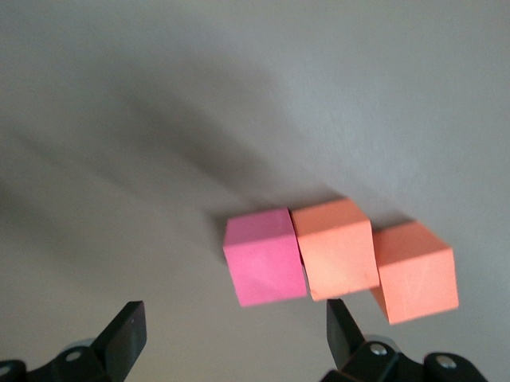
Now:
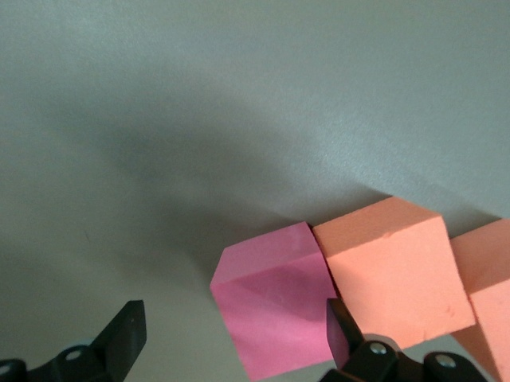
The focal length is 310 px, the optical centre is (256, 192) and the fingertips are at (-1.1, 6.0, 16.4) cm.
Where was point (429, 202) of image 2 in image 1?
[370, 203]
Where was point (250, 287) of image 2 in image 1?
[248, 251]
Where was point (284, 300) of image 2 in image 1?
[269, 261]
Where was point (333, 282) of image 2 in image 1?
[300, 252]
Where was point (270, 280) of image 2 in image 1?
[261, 248]
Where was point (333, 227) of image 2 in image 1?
[304, 215]
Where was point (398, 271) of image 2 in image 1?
[339, 250]
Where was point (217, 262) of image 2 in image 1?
[224, 229]
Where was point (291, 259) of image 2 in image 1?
[275, 235]
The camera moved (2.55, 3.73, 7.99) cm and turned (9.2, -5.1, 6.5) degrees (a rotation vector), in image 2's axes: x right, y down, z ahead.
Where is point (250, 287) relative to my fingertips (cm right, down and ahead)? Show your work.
Same point in image 1: (248, 251)
Lens distortion: small
With the camera's turn undone = (248, 251) rotated by (-9.2, 5.1, -6.5) degrees = (286, 304)
Shift in x = 286 - 250 = 36 px
Pixels from centre = 286 - 256 = 30 px
Depth = (focal length × move right - pixels from centre × move ahead) / shift = (310 × 2.55 - 30 × 7.99) / 36 = (790.5 - 239.7) / 36 = 550.8 / 36 = 15.3 cm
Right of the camera = (x - centre x) × depth / focal length = (250 - 256) × 15.3 / 310 = -0.3 cm
Down from the camera = (y - centre y) × depth / focal length = (287 - 192) × 15.3 / 310 = 4.7 cm
Offset = (right, down, depth) - fingertips = (-0.3, 4.7, 15.3) - (-1.1, 6.0, 16.4) = (0.8, -1.3, -1.1) cm
Would closing now pinch that exact spot? maybe
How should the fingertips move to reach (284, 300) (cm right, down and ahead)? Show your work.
Same point in image 1: (269, 261)
Lens distortion: small
With the camera's turn undone = (269, 261) rotated by (-9.2, 5.1, -6.5) degrees = (309, 313)
Shift in x = 309 - 284 = 25 px
Pixels from centre = 309 - 256 = 53 px
Depth = (focal length × move right - pixels from centre × move ahead) / shift = (310 × 2.55 - 53 × 7.99) / 25 = (790.5 - 423.47) / 25 = 367.03 / 25 = 14.7 cm
Right of the camera = (x - centre x) × depth / focal length = (284 - 256) × 14.7 / 310 = 1.3 cm
Down from the camera = (y - centre y) × depth / focal length = (300 - 192) × 14.7 / 310 = 5.1 cm
Offset = (right, down, depth) - fingertips = (1.3, 5.1, 14.7) - (-1.1, 6.0, 16.4) = (2.4, -0.9, -1.7) cm
Would closing now pinch that exact spot? maybe
